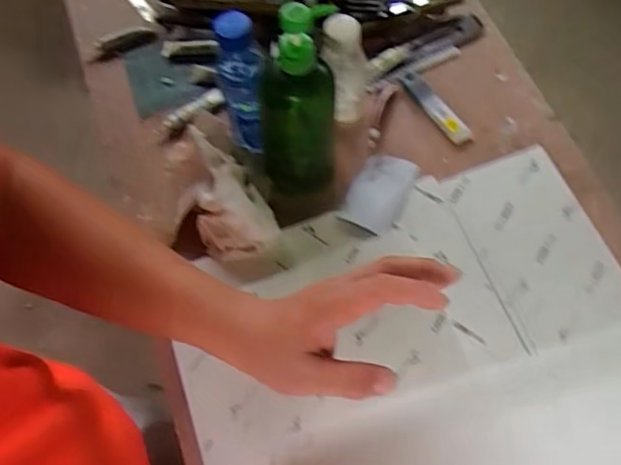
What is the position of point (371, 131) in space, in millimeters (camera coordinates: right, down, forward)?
(85, -141, 782)

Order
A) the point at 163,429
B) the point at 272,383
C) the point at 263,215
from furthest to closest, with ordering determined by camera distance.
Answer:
the point at 163,429 → the point at 263,215 → the point at 272,383

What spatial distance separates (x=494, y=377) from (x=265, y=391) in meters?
0.24

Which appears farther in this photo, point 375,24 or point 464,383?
point 375,24

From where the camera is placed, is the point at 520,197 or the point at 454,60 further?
the point at 454,60

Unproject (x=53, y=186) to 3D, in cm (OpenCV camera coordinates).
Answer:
(-19.7, -3.5, 44.2)

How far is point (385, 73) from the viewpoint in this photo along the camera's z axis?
2.692ft

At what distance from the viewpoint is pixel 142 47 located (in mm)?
908

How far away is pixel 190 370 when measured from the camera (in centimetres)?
62.3

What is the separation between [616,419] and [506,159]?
36.2 cm

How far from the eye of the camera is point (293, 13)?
1.722ft

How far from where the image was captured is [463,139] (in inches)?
30.24

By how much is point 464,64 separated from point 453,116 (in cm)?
10.7

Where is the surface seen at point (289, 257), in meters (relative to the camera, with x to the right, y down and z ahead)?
(-0.025, 0.031, 0.696)

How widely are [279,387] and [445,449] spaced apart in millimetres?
184

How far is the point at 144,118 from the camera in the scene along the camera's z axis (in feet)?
2.75

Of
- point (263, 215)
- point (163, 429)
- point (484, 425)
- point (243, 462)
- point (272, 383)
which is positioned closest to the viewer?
point (272, 383)

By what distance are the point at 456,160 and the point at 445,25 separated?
0.24 metres

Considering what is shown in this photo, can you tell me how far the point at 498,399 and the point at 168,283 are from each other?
312mm

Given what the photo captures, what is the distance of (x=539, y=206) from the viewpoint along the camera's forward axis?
70.2cm

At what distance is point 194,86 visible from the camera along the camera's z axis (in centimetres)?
85.9

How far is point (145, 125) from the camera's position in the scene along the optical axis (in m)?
0.83

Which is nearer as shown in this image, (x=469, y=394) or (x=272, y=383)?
(x=272, y=383)
